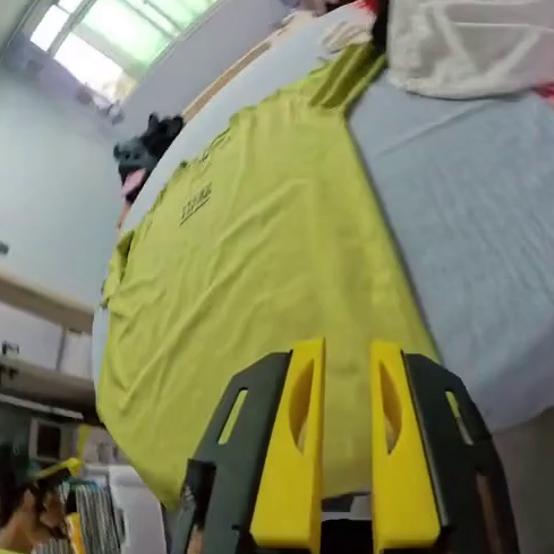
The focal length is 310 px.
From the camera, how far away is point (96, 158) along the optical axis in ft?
10.74

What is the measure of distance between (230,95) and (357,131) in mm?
760

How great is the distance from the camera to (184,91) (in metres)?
3.38

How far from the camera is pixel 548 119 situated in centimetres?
19.8

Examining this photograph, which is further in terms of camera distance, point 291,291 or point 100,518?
point 100,518

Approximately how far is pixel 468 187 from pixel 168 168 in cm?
94.6

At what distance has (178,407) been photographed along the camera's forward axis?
1.167 ft

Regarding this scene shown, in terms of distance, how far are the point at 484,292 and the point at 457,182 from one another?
0.349 ft

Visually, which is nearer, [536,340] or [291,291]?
[536,340]

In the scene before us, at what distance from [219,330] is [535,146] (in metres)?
0.36

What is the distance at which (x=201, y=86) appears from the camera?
3354 millimetres

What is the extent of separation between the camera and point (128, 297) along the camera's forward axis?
638 millimetres

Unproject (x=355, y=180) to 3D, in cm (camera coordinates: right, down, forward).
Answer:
(7.5, -10.0, 31.7)

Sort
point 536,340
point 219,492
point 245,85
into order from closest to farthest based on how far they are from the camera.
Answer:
point 219,492
point 536,340
point 245,85

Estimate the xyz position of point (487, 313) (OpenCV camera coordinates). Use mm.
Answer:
(133, 18, 172)

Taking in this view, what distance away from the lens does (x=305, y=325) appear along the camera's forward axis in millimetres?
272

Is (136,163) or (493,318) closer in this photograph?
(493,318)

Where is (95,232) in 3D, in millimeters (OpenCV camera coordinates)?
(-1729, -489, 2878)

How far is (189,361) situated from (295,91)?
1.645 ft

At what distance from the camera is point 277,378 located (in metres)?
0.10

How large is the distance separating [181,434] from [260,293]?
18.3 cm

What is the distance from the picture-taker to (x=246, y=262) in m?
0.38

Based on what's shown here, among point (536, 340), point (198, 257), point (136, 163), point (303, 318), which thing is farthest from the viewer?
point (136, 163)
